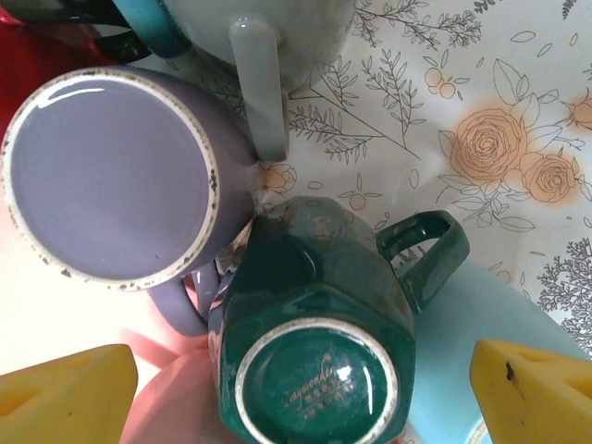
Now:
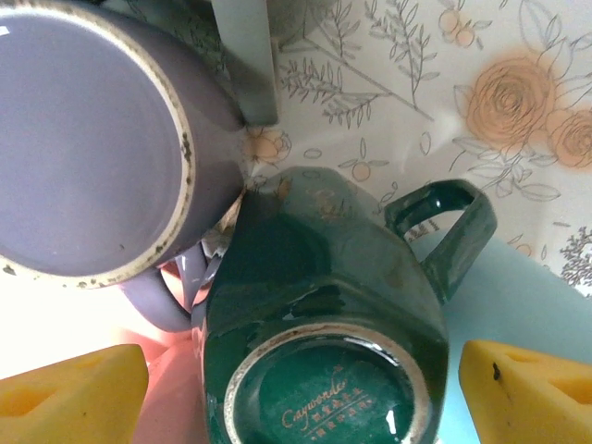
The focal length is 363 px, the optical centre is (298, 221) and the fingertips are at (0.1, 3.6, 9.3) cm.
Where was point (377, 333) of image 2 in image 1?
[357, 328]
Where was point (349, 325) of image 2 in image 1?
[335, 320]
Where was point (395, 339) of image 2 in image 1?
[371, 334]
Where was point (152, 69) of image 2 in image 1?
[190, 121]
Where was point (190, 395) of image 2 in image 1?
[201, 394]
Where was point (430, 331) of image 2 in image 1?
[401, 330]
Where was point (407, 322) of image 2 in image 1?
[382, 321]
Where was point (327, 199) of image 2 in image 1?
[325, 224]
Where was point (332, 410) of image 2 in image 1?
[321, 393]
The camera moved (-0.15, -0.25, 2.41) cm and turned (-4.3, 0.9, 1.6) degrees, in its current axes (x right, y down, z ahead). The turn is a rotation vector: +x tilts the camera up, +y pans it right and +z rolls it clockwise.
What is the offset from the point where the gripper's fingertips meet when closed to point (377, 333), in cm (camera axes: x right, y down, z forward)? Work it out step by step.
In image 1: (357, 328)
Lens distortion: small
Corrected for the turn = (357, 328) rotated by (4.3, -0.9, -1.6) degrees = (353, 297)
Disparity in y = 297 - 333 = -36 px
Pixels from centre = 297 - 221 = 76 px
Depth = (focal length * move down - pixels from centre * move ahead) / disparity = (363 * (-0.25) - 76 * 2.41) / (-36) = (-90.75 - 183.16) / (-36) = -273.91 / (-36) = 7.6 cm
Right of the camera = (x - centre x) * depth / focal length = (377 - 298) * 7.6 / 363 = 1.7 cm
Down from the camera = (y - centre y) * depth / focal length = (333 - 221) * 7.6 / 363 = 2.3 cm
From the fingertips = (right, down, depth) - fingertips = (1.7, 2.3, 7.6) - (0.1, 3.6, 9.3) = (1.6, -1.3, -1.7) cm
Between the fingers? maybe
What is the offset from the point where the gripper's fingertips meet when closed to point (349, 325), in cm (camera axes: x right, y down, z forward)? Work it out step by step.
In image 1: (335, 320)
Lens distortion: small
Corrected for the turn = (335, 320) rotated by (4.3, -0.9, -1.6) degrees = (331, 290)
Disparity in y = 290 - 325 = -35 px
Pixels from centre = 290 - 221 = 69 px
Depth = (focal length * move down - pixels from centre * move ahead) / disparity = (363 * (-0.25) - 69 * 2.41) / (-35) = (-90.75 - 166.29) / (-35) = -257.04 / (-35) = 7.3 cm
Right of the camera = (x - centre x) * depth / focal length = (349 - 298) * 7.3 / 363 = 1.0 cm
Down from the camera = (y - centre y) * depth / focal length = (325 - 221) * 7.3 / 363 = 2.1 cm
From the fingertips = (right, down, depth) - fingertips = (1.0, 2.1, 7.3) - (0.1, 3.6, 9.3) = (0.9, -1.5, -2.0) cm
Between the fingers? no
